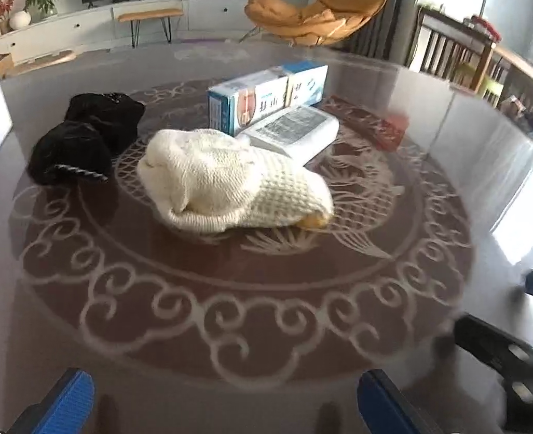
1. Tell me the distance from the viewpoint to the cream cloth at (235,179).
About 6.6 inches.
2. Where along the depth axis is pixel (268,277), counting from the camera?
Approximately 7.1 inches.
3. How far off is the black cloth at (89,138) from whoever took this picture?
Roughly 7.9 inches from the viewpoint.
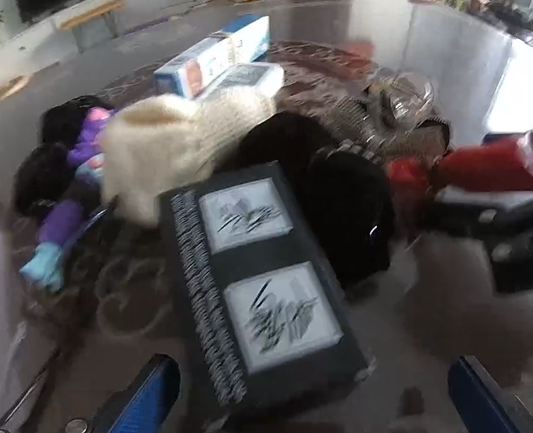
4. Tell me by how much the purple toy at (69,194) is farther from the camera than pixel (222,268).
The purple toy at (69,194) is 2.2 inches farther back.
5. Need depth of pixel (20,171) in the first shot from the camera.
It's 9.0 inches away.
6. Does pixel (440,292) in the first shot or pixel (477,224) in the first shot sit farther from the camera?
My answer is pixel (477,224) in the first shot.
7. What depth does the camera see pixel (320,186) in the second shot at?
5.9 inches.
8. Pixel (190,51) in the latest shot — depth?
9.8 inches from the camera.
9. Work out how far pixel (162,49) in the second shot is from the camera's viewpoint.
15.0 inches, roughly.
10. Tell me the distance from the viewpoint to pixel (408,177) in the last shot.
It's about 6.5 inches away.
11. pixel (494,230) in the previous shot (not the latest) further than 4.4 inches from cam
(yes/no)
yes
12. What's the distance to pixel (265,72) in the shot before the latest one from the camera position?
I'd say 11.6 inches.
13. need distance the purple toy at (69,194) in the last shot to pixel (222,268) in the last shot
Close to 4.8 inches.
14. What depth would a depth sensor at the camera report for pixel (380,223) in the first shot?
Somewhere near 9.1 inches.
